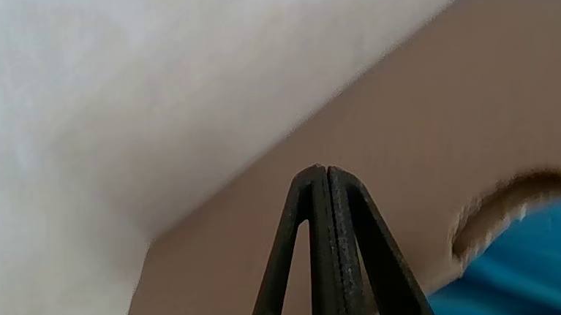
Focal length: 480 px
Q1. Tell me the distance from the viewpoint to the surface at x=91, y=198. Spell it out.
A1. Twenty-seven centimetres.

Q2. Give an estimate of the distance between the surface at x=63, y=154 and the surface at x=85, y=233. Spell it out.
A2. Five centimetres.

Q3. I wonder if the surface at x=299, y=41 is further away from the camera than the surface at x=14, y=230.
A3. Nope.

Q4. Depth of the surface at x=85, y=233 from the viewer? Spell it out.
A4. Twenty-eight centimetres.

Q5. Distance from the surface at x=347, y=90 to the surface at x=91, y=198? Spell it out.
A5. Fifteen centimetres.

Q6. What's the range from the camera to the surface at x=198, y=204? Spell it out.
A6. Twenty-seven centimetres.

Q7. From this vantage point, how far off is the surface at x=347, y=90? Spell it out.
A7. Twenty-four centimetres.

